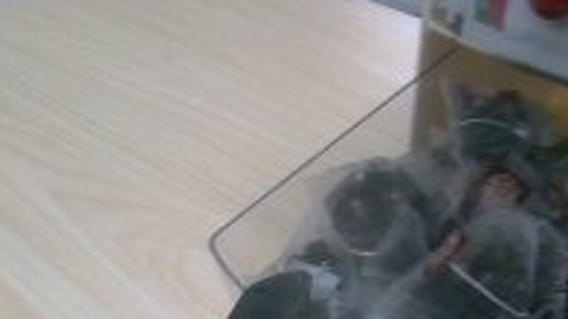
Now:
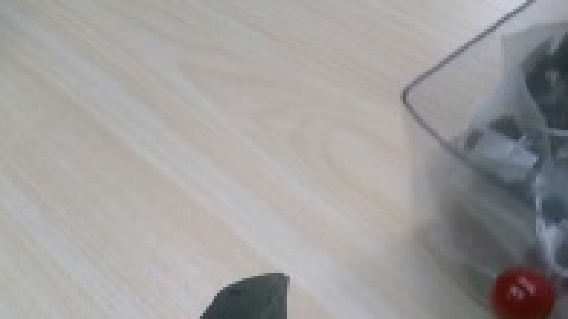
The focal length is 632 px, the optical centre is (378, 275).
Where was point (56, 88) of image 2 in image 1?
out of view
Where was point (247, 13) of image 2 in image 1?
[120, 135]
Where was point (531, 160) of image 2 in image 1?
[334, 281]
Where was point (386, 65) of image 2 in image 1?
[243, 180]
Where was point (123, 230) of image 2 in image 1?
out of view
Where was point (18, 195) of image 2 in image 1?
out of view
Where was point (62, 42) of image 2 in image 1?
out of view
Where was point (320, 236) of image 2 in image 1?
out of view
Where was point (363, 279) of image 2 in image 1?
out of view
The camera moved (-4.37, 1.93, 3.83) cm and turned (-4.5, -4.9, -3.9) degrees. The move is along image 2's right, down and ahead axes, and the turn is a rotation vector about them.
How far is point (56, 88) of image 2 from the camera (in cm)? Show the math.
Same point in image 1: out of view, so can't triangulate
Depth by eye ≈ 28.2 cm
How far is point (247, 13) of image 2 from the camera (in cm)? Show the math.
Same point in image 1: (120, 135)
Lens distortion: small
With the camera's turn undone = (120, 135) rotated by (4.5, 4.9, 3.9) degrees = (188, 72)
Shift in x = 188 − 247 = -59 px
Pixels from centre = 188 − 378 = -190 px
Depth = (focal length × move right − pixels from centre × move ahead) / shift = (632 × (-4.37) − (-190) × 3.83) / (-59) = (-2761.84 − (-727.7)) / (-59) = -2034.14 / (-59) = 34.5 cm
